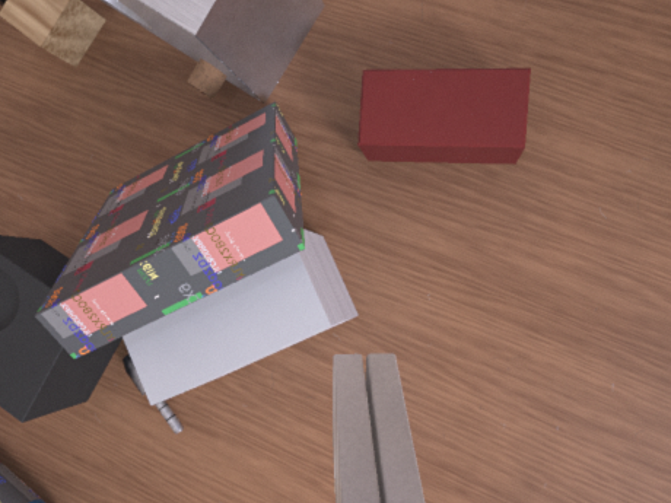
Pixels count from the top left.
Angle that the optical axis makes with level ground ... 79 degrees
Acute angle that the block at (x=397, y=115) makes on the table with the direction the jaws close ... 4 degrees
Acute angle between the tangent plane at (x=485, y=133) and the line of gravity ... 90 degrees
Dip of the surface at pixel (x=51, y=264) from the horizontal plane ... 90 degrees
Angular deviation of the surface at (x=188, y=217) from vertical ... 34 degrees
